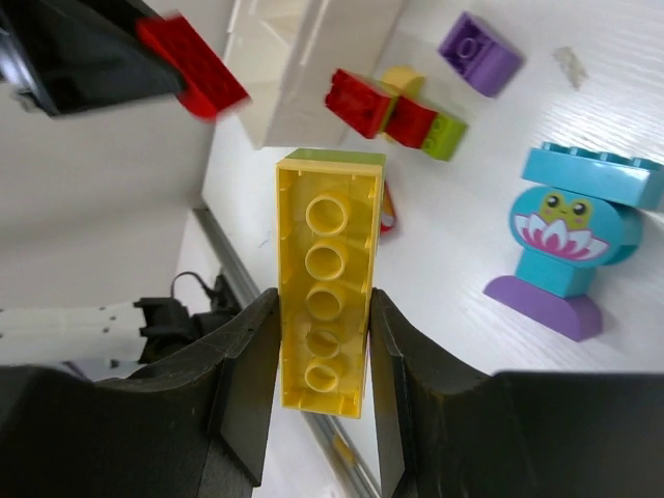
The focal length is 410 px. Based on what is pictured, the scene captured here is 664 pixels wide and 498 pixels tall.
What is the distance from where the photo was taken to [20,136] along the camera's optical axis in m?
0.595

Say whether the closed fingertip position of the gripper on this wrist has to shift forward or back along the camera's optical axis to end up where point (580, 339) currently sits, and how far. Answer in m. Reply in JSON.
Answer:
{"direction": "forward", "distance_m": 0.071}

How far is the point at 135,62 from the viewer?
0.225 metres

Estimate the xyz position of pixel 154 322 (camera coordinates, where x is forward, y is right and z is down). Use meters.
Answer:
(0.528, -0.244, 0.099)

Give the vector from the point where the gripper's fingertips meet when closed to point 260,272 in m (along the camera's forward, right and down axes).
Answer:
(0.434, -0.109, 0.019)

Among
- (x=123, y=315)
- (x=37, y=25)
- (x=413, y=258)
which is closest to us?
(x=37, y=25)

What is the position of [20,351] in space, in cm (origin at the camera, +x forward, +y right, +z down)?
(43.7, -34.8, 11.4)

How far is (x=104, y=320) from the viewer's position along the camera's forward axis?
0.493m

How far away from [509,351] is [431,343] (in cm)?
22.1

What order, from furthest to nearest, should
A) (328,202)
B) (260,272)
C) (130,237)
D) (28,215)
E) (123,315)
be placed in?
(130,237), (28,215), (260,272), (123,315), (328,202)

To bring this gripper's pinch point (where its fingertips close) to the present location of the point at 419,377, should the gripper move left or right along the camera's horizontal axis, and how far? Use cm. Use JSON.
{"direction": "right", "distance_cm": 1.9}

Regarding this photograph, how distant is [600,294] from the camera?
0.239 metres

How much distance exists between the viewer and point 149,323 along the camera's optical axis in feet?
1.723

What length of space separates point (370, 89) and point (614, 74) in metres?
0.147

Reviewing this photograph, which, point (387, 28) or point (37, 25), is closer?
point (37, 25)

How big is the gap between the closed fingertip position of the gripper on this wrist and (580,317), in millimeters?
157

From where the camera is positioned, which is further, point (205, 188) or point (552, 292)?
point (205, 188)

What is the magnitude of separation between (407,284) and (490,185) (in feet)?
0.373

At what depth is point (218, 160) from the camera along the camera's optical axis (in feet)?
2.325

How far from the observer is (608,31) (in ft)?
0.770

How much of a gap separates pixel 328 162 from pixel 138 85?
174 mm

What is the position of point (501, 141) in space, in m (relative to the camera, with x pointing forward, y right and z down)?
(0.289, 0.114, -0.074)

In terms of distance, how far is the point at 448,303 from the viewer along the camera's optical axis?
0.326 m

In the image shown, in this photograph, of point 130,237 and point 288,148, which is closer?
point 288,148

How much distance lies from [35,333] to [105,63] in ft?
1.179

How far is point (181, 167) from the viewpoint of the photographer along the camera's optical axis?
749 mm

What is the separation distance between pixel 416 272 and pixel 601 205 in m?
0.164
